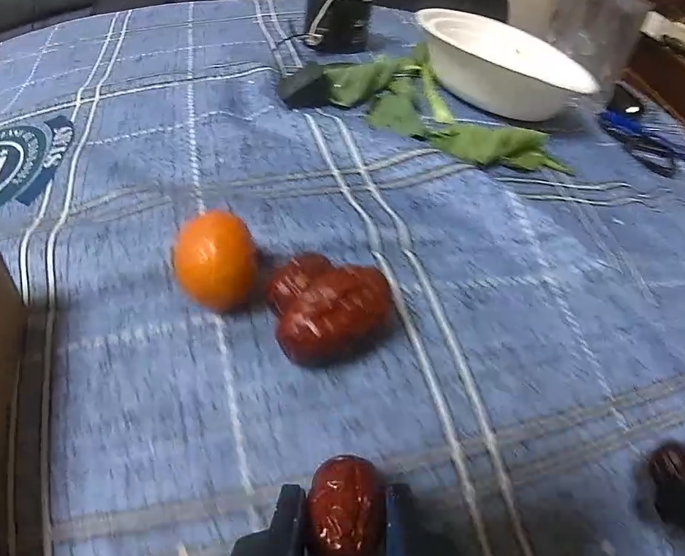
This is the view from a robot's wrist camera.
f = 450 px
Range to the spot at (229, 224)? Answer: approx. 15.0 centimeters
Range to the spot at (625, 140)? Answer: approx. 34.8 centimeters
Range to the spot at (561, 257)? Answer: approx. 20.2 centimeters
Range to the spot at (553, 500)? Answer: approx. 13.1 centimeters
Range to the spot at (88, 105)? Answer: approx. 26.3 centimeters
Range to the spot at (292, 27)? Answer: approx. 38.8 centimeters
